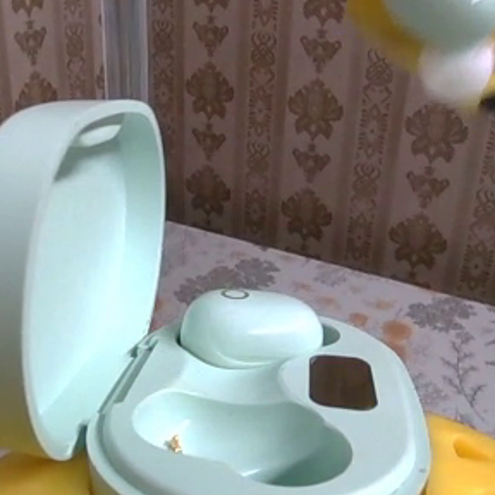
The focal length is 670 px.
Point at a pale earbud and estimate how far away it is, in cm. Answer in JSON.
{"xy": [234, 329], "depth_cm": 9.2}
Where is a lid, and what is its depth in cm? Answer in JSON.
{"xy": [59, 229], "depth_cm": 8.8}
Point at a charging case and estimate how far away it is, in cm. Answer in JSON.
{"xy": [258, 488], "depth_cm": 6.4}
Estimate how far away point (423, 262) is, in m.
0.790
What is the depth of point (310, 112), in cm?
78.7
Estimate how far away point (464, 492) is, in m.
0.068
